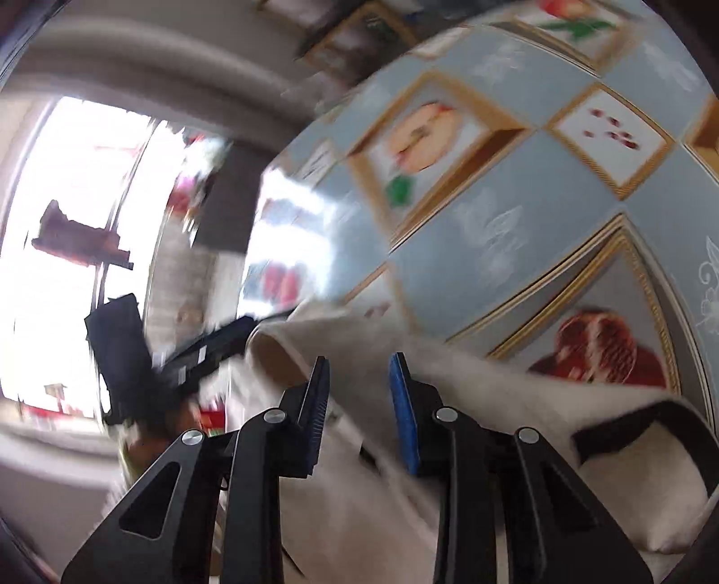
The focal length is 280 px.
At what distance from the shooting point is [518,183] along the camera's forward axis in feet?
0.428

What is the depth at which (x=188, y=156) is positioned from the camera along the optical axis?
1.108 meters

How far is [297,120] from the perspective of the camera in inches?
55.64

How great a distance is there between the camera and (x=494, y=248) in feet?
0.455

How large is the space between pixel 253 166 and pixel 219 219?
31.7 cm

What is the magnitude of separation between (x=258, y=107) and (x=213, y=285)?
1.563 meters

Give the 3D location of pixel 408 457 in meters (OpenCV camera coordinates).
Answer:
(0.015, 0.048, 0.071)

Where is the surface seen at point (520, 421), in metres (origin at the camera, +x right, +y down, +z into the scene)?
(0.072, 0.055, 0.098)

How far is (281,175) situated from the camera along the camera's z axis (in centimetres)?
37.1

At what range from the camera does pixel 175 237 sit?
2086 millimetres

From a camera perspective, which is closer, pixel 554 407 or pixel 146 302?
pixel 554 407

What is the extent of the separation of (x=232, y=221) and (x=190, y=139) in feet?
1.914

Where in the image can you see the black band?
[662,414]

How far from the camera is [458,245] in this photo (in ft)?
0.513

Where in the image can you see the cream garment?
(359, 494)

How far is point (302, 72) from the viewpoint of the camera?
3.605ft

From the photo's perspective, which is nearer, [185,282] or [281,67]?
[281,67]

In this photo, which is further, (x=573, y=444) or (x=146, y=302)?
(x=146, y=302)

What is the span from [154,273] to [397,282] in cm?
263.0
